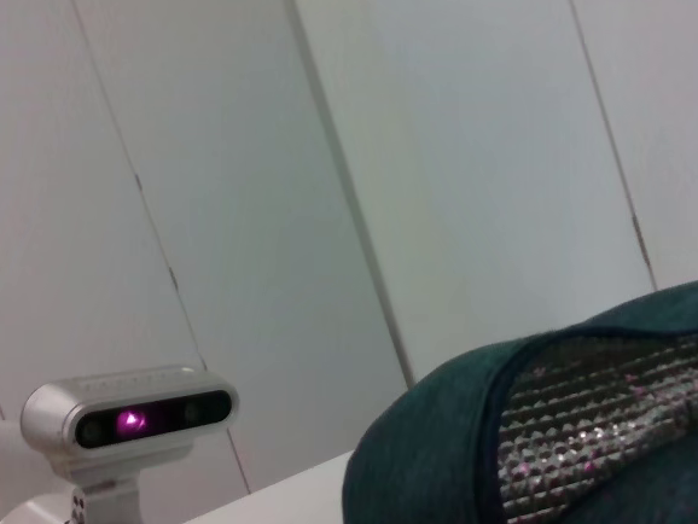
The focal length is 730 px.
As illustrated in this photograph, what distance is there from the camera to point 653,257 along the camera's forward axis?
2.020 ft

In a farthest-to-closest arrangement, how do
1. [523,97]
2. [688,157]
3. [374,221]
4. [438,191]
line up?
[374,221] → [438,191] → [523,97] → [688,157]

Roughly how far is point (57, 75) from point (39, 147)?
5.32 inches

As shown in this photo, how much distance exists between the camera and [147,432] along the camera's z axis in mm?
290

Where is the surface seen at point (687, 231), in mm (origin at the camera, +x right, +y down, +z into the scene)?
(262, -24, 566)

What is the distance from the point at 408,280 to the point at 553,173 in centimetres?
51.3

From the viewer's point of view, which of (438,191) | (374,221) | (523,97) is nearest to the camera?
(523,97)

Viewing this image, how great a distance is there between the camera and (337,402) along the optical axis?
4.656ft

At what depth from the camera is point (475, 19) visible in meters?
0.747

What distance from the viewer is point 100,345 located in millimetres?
1343

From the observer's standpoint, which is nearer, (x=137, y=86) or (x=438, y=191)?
(x=438, y=191)

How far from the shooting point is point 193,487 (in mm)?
1373

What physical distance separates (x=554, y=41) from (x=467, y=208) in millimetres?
296

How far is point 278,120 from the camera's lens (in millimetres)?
1395

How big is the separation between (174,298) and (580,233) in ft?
2.854

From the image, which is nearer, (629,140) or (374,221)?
(629,140)

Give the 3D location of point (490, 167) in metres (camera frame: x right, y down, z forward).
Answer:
(0.159, -0.106, 0.816)

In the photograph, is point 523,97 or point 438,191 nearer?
point 523,97

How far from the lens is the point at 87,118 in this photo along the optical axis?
134.9 centimetres

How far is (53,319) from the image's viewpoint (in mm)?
1330

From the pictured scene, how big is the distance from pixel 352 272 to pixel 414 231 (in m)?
0.337

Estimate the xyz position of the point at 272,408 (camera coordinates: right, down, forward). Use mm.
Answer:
(-146, 280, 1399)

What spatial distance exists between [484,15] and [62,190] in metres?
0.905
